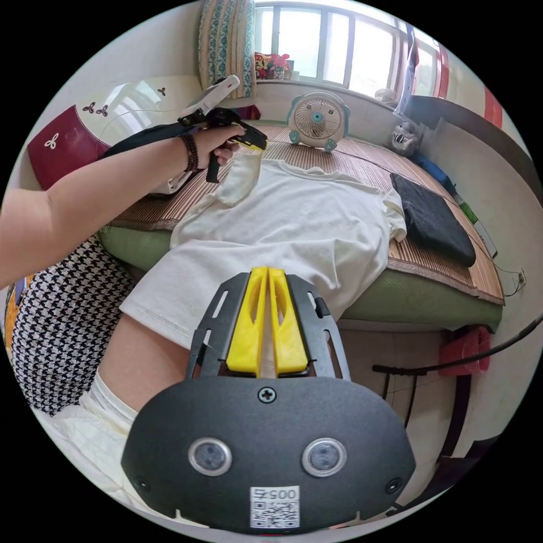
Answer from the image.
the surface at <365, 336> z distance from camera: 0.666 m
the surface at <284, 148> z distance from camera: 0.579 m
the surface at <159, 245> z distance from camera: 0.316 m
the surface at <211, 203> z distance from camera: 0.340 m
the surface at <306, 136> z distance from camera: 0.568 m
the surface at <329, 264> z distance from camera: 0.255 m
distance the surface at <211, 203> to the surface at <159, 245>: 0.161 m
